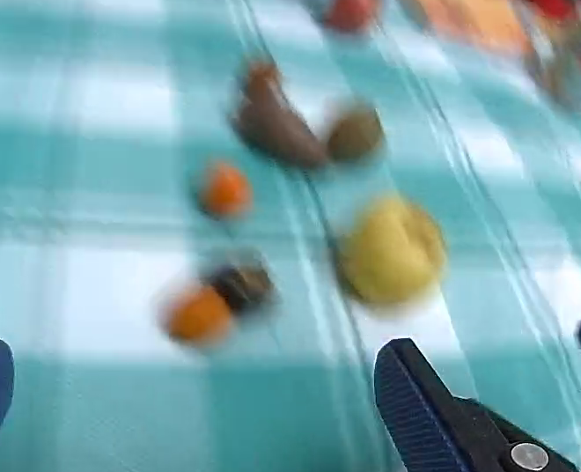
From where this photo was taken, how far away is the red fruit @ x=352, y=3 in mm?

The distance from the camera to the red fruit @ x=352, y=3 is 538 millimeters.

Distance of the spot at pixel x=317, y=418 relative to the red fruit @ x=352, y=3 in mm?

Measured point to point, the red fruit @ x=352, y=3 and the spot at pixel x=317, y=418 are 433 millimeters apart.

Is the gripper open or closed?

It looks open.

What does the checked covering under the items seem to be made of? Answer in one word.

Fabric

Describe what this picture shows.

A blurry view from a gripper shows several pieces of what look like fruit and vegetables, including a large yellow one and smaller orange ones, spread on a teal and white checked surface.

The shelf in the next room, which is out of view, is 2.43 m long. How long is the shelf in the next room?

The shelf in the next room is 2.43 m long.

Of the small orange fruit @ x=226, y=190 and the spot at pixel x=337, y=183, which has the smaller depth?

Of the small orange fruit @ x=226, y=190 and the spot at pixel x=337, y=183, the lower depth value goes to the small orange fruit @ x=226, y=190.

